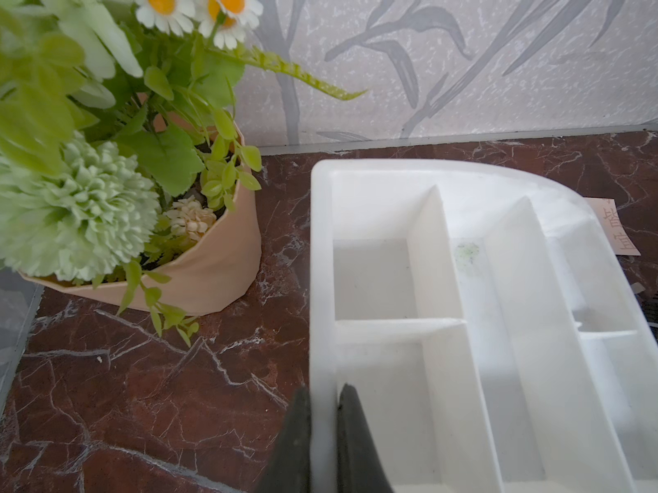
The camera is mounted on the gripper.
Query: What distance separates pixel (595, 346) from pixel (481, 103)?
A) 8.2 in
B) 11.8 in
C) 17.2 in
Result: C)
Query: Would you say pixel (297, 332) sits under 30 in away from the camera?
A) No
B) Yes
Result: B)
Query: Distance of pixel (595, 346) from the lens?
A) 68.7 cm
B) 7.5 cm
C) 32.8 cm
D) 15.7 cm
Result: D)
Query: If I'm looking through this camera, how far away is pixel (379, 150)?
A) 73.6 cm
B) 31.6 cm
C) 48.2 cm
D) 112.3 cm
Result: C)
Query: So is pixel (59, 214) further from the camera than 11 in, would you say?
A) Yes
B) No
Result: B)
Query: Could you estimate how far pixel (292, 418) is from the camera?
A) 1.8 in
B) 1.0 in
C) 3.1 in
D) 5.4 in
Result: C)
